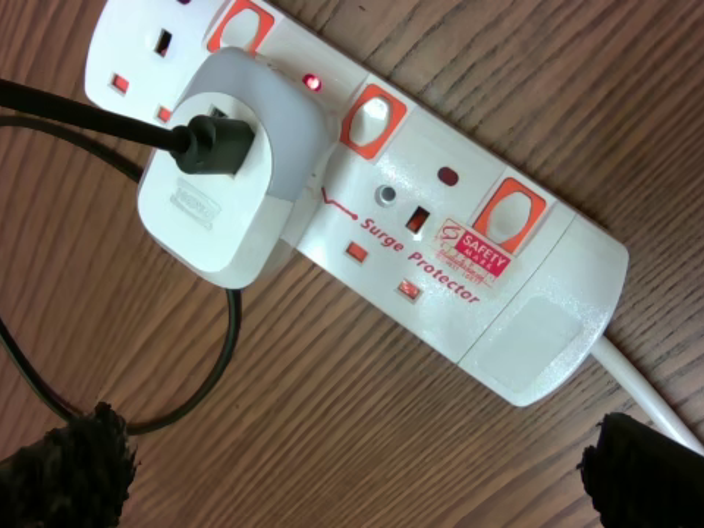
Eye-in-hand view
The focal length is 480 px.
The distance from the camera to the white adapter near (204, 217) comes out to 5.5 inches.
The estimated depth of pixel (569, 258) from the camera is 5.8 inches.
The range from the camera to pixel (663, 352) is 6.6 inches.
